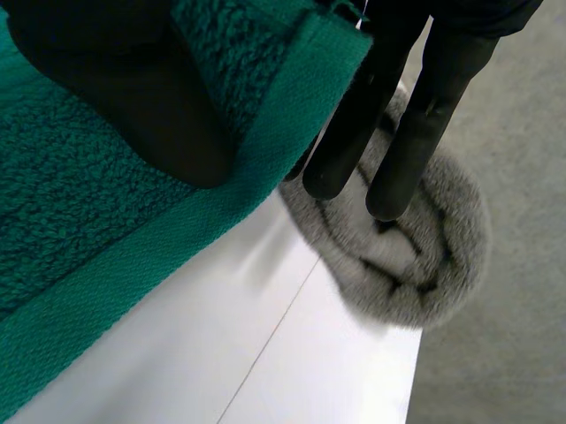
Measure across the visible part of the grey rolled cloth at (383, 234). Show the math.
Actual size ≈ 10.4 cm
Edge pixels: (331, 274), (464, 172)
Size in pixels = sqrt((464 - 331)^2 + (274 - 172)^2) = 168 px
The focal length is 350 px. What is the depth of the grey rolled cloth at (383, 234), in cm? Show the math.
Depth = focal length * actual size / size in pixels = 350 * 10.4 / 168 = 21.7 cm
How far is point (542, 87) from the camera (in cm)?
49.9
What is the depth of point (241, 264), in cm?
18.6
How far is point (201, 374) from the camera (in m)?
0.149
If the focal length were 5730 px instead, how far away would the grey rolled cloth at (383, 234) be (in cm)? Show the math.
Depth = focal length * actual size / size in pixels = 5730 * 10.4 / 168 = 354.7 cm
